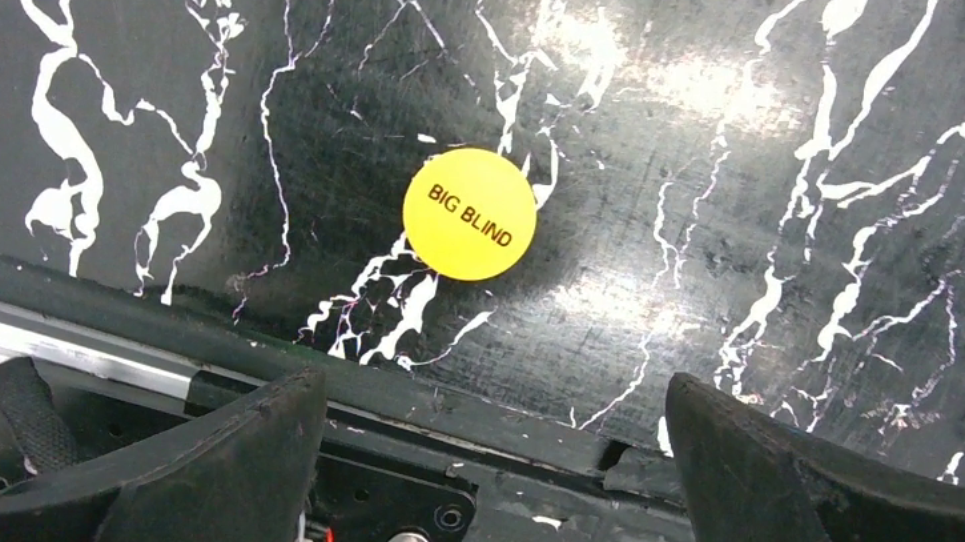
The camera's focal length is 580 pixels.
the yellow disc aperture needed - 48 mm
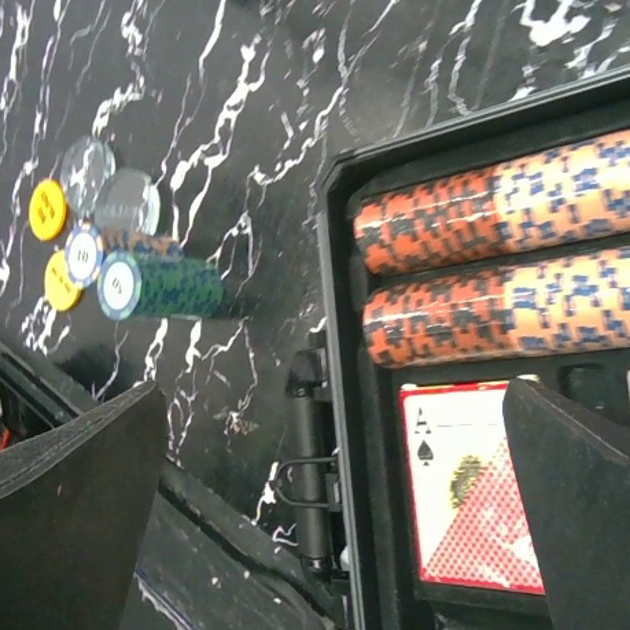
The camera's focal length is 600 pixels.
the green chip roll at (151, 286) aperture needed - 35 mm
